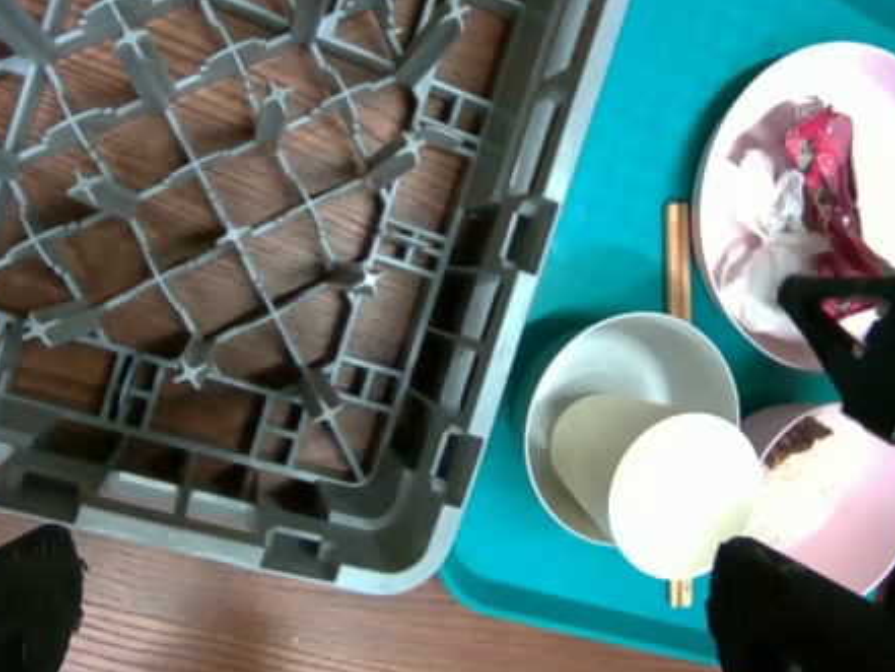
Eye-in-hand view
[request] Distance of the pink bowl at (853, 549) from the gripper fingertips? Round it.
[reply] 16 inches
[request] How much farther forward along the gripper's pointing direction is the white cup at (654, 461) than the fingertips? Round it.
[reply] 6 inches
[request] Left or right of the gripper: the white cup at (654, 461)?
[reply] right
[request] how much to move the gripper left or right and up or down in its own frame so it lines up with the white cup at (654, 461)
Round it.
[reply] right: 4 inches / down: 4 inches
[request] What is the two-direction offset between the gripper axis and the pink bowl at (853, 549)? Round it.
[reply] right: 11 inches / down: 9 inches
